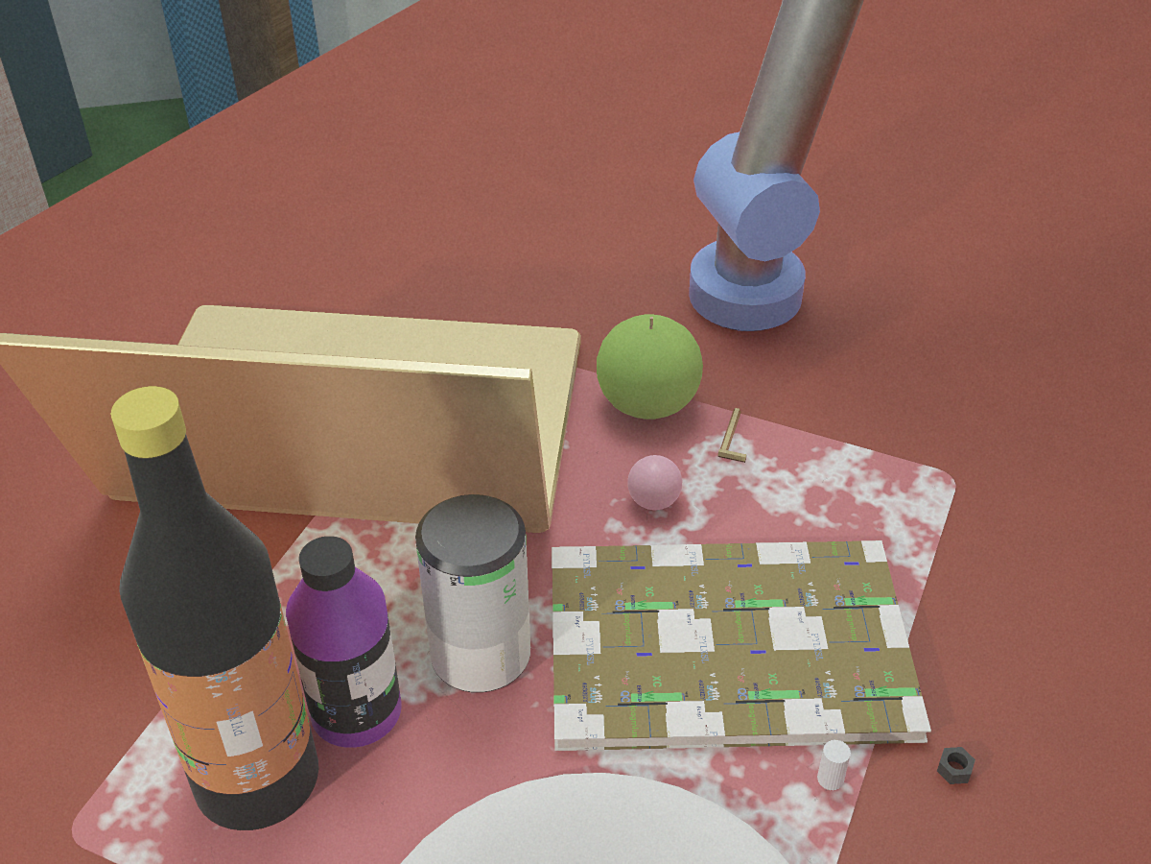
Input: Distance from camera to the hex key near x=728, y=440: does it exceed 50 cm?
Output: Yep
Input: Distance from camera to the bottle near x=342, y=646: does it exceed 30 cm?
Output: Yep
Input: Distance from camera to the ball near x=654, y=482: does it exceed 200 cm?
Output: Nope
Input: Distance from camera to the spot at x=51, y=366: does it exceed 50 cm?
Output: Yep
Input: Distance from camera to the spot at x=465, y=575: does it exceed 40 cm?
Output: Yep
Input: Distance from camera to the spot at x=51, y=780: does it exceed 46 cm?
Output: Yep
